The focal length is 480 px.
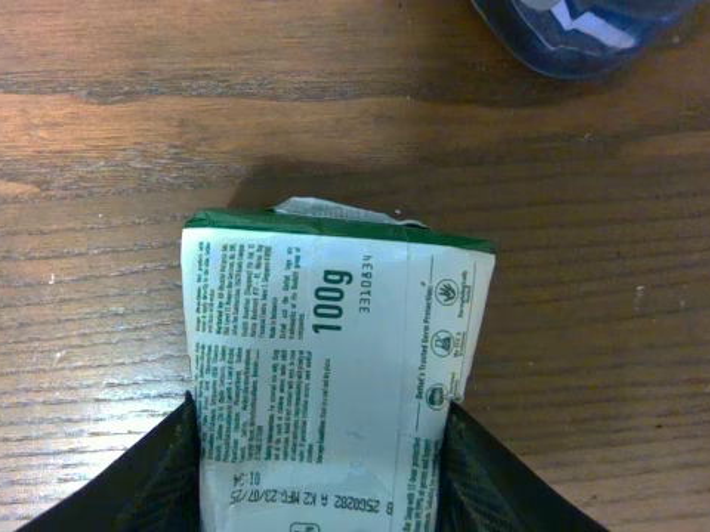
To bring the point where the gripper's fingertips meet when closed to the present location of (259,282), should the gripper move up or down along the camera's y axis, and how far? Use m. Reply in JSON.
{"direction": "up", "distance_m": 0.032}

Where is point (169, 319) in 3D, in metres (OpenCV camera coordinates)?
(-0.044, 0.013, 0.110)

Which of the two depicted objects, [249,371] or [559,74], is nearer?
[249,371]

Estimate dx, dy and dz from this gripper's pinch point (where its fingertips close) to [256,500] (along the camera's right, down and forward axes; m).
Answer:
(-0.010, 0.006, -0.013)

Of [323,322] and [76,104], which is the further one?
[76,104]

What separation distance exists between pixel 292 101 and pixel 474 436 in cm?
8.1

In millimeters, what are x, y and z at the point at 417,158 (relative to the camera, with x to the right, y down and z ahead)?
(14, -25, 113)

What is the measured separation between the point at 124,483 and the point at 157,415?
4.7 cm

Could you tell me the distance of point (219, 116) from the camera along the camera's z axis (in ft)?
0.359

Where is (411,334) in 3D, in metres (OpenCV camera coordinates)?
(0.009, 0.012, 0.082)

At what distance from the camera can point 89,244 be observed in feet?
0.353

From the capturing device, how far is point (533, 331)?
117 mm

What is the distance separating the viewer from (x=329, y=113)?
11.2cm

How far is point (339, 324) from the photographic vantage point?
0.081m

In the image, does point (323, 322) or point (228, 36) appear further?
point (228, 36)

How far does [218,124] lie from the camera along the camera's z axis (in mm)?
109

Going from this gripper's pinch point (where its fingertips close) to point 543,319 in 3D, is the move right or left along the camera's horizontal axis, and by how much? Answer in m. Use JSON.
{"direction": "right", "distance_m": 0.052}

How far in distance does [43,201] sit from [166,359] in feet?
0.154

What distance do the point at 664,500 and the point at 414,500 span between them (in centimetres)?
7.5

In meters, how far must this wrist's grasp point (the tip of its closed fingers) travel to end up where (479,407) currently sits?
0.043

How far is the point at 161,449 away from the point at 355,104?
83mm

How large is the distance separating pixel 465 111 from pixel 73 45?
0.093m

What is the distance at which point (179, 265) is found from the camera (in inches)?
4.32

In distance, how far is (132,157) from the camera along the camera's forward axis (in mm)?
108

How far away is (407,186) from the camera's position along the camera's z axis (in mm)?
113
